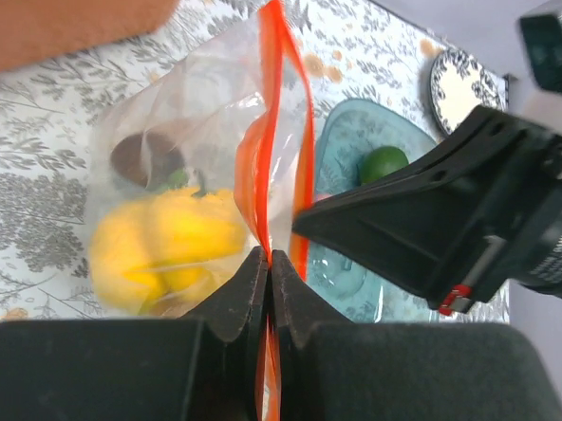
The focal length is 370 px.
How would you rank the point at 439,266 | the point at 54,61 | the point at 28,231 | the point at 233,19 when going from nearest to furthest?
1. the point at 439,266
2. the point at 28,231
3. the point at 54,61
4. the point at 233,19

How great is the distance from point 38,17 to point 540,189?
1.277ft

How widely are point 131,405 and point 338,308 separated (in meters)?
0.541

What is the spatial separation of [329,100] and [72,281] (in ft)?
1.456

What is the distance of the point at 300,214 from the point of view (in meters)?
0.210

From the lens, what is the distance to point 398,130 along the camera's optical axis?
0.622 meters

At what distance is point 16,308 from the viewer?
1.192 feet

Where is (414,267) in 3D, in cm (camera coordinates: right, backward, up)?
(7.2, -20.1, -3.1)

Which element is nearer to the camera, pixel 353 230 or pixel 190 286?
pixel 190 286

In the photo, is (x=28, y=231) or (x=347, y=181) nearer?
(x=28, y=231)

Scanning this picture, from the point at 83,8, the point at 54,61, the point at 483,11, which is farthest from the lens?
the point at 483,11

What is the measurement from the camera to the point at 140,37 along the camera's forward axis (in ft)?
1.532

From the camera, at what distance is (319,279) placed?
0.537 m

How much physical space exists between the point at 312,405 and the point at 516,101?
1.032m

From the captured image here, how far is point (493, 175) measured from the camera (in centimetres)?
17.3

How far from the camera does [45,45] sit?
0.365 meters

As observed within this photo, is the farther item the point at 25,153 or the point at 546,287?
the point at 25,153

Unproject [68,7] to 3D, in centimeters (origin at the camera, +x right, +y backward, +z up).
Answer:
(-18.7, -32.1, 18.0)

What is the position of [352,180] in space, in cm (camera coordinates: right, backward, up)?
(11.4, -59.5, 4.7)

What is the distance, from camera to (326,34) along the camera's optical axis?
0.616m

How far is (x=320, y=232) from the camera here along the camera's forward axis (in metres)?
0.210

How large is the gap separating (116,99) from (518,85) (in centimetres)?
88.2
